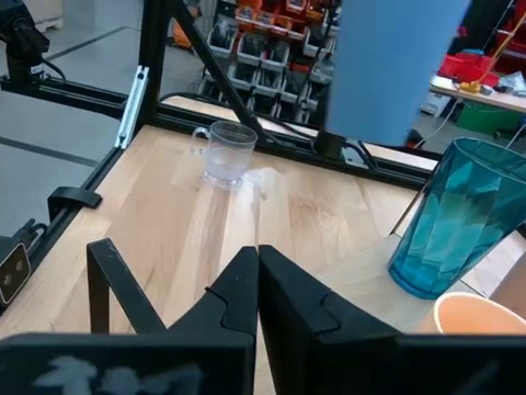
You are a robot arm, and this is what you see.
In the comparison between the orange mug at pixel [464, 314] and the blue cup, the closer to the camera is the orange mug.
